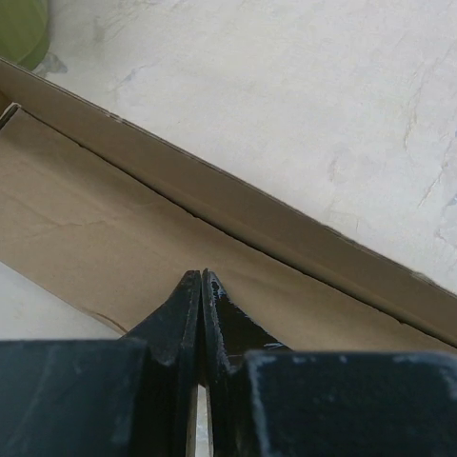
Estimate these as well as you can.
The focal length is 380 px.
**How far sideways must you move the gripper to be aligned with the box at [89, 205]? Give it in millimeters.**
46 mm to the left

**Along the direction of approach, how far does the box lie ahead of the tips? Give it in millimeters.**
27 mm

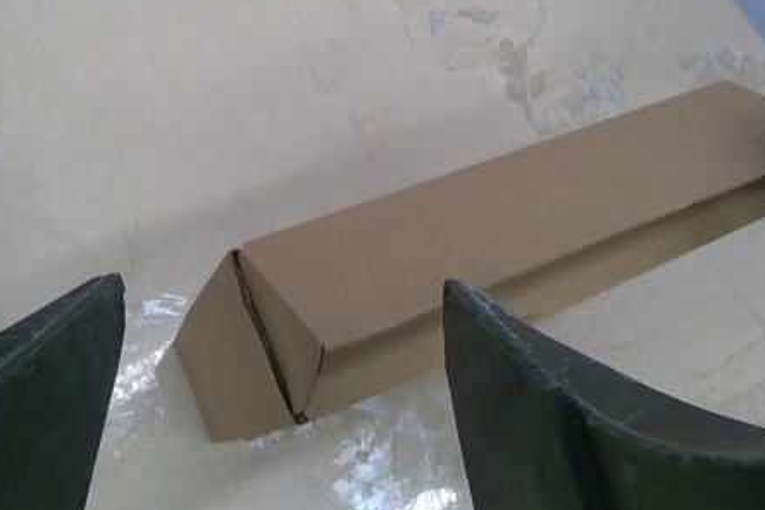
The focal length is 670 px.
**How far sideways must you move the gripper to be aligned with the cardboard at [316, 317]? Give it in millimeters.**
8 mm to the right

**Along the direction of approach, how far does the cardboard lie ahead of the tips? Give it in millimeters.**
25 mm

